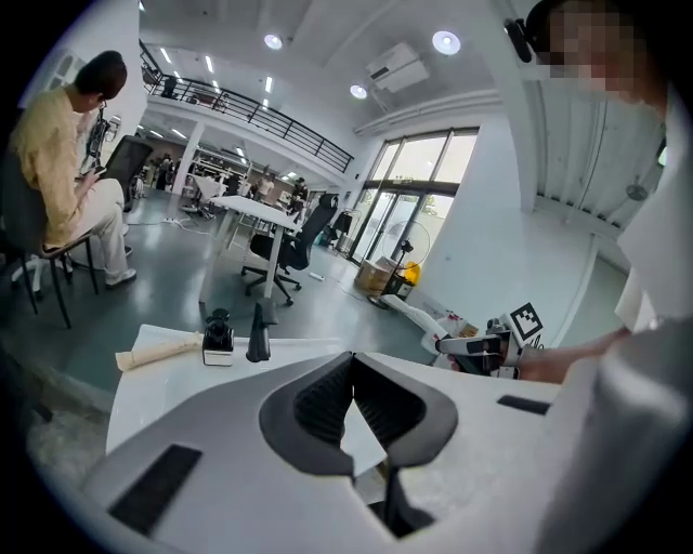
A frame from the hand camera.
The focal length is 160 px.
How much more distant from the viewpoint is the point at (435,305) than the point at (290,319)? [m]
My estimate is 1.05m.
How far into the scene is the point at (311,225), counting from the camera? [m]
It's 1.53m away.
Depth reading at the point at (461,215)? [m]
About 2.38m.
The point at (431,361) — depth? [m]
I'd estimate 1.65m.
